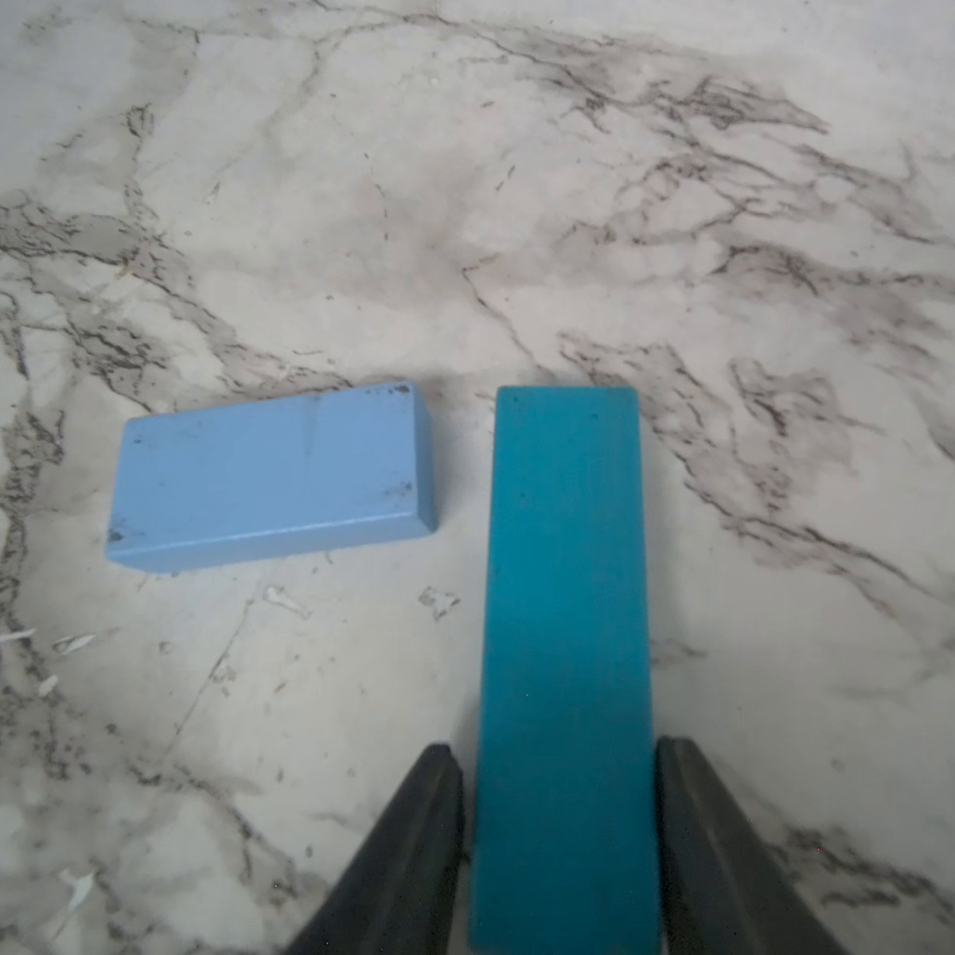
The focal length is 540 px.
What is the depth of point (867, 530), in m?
0.111
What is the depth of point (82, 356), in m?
0.132
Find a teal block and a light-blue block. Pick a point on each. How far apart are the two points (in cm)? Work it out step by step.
Teal block: at (563, 857), depth ≈ 7.9 cm
Light-blue block: at (287, 475), depth ≈ 10.3 cm
Offset across the image ≈ 7.4 cm
Depth offset = 10.3 - 7.9 = 2.4 cm
Straight-line distance = sqrt(offset across the image^2 + depth offset^2) = sqrt(7.4^2 + 2.4^2) = 7.8 cm
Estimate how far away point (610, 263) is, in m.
0.136
